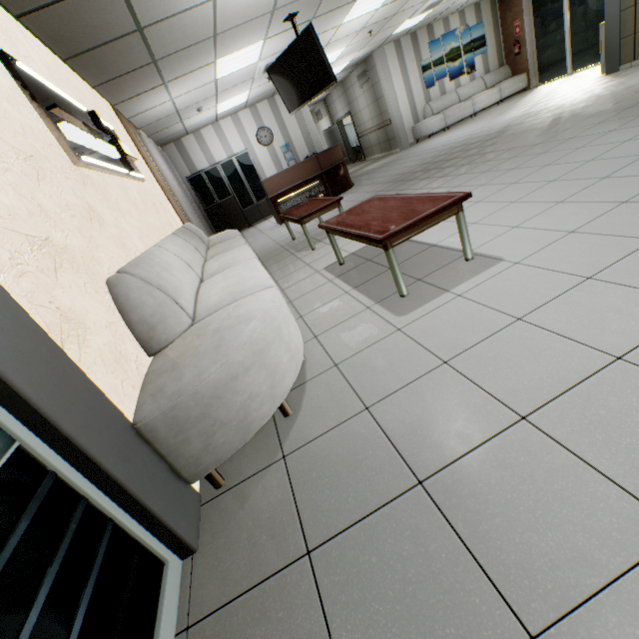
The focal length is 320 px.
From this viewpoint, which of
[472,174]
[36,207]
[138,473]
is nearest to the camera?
[138,473]

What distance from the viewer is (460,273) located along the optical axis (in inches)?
99.0

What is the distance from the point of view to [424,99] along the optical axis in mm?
11898

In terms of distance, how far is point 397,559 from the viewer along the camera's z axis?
1069 millimetres

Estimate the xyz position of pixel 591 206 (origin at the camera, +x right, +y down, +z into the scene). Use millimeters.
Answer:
(2182, -909, 2562)

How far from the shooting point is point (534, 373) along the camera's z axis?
4.80 feet

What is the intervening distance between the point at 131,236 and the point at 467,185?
14.1 feet

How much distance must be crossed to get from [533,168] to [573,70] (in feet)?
35.6

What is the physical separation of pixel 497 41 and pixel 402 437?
16413 millimetres

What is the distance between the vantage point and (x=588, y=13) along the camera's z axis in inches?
376

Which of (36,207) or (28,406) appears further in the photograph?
(36,207)

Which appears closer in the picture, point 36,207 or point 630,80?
point 36,207

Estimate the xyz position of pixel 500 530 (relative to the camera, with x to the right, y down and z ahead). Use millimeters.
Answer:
(579, 675, 1021)

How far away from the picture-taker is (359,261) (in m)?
3.70

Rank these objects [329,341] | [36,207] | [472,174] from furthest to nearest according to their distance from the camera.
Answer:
[472,174] → [329,341] → [36,207]

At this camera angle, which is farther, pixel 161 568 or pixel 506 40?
pixel 506 40

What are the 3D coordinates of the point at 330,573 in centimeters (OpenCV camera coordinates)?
(4, 89, 112)

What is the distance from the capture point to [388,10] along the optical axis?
7.56 m

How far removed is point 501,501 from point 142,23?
566 centimetres

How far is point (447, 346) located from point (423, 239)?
1948 mm

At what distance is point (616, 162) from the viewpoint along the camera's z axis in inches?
122

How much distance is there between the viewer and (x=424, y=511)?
1160 mm

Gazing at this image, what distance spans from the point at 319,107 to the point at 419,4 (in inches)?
393
